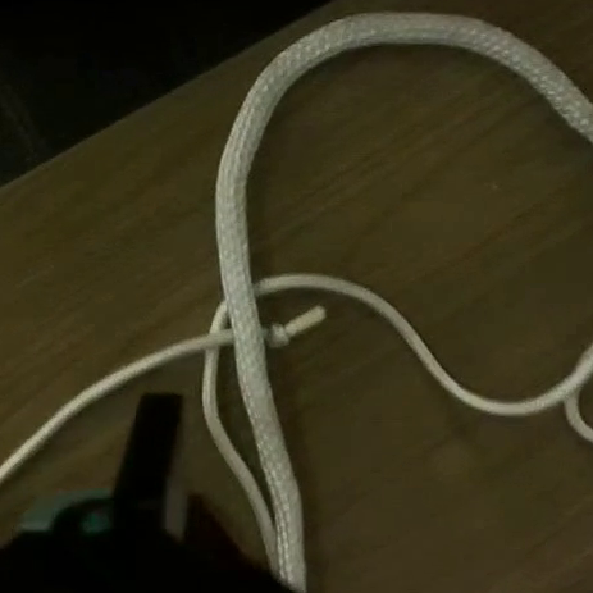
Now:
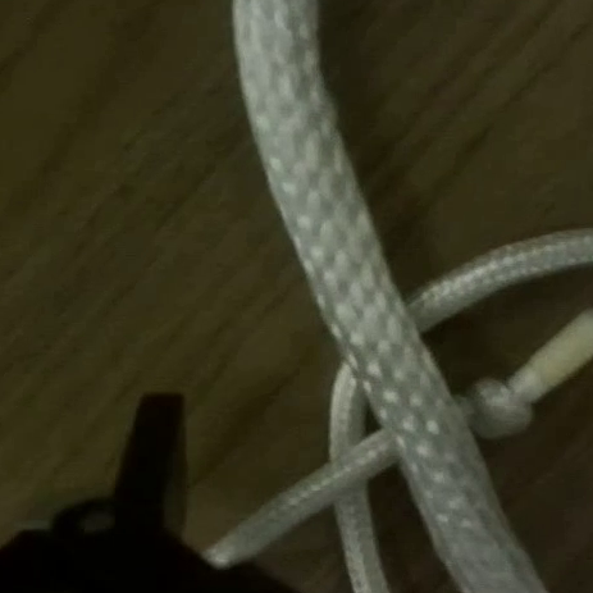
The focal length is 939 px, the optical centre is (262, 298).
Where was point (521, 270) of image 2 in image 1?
[301, 284]
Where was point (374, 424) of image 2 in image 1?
[228, 327]
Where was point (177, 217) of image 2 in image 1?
[177, 224]
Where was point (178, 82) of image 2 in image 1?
[193, 174]
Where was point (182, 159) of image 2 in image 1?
[186, 203]
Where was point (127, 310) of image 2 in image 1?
[147, 253]
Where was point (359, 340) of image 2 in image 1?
[231, 288]
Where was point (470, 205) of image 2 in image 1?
[290, 254]
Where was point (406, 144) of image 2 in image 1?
[272, 223]
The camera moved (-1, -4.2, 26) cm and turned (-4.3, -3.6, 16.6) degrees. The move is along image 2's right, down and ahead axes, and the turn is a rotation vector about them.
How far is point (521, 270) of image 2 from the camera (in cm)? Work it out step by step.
Match in image 1: (301, 284)
Lens distortion: small
Corrected for the turn = (301, 284) rotated by (4.3, 3.6, -16.6) degrees = (344, 195)
Shift in x = 344 − 521 = -177 px
Pixels from centre = 344 − 262 = 82 px
Depth = (focal length × move right − pixels from centre × move ahead) / shift = (939 × (-1) − 82 × 26) / (-177) = (-939 − 2132) / (-177) = -3071 / (-177) = 17.4 cm
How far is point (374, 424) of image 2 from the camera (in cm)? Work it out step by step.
Match in image 1: (228, 327)
Lens distortion: small
Corrected for the turn = (228, 327) rotated by (4.3, 3.6, -16.6) degrees = (286, 257)
Shift in y = 257 − 424 = -167 px
Pixels from centre = 257 − 298 = -41 px
Depth = (focal length × move down − pixels from centre × move ahead) / shift = (939 × (-4.2) − (-41) × 26) / (-167) = (-3943.8 − (-1066)) / (-167) = -2877.8 / (-167) = 17.2 cm
